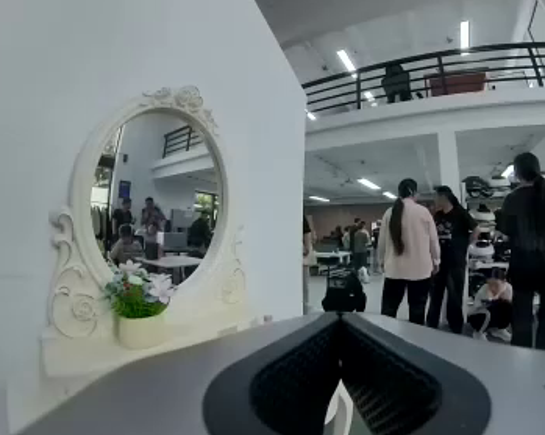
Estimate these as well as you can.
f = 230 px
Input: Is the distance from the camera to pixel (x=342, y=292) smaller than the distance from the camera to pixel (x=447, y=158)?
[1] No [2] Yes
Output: [1]
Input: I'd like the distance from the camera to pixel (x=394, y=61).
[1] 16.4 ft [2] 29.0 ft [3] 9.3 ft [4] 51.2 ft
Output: [3]
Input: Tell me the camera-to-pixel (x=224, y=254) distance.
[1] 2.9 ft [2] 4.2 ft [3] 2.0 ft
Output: [1]
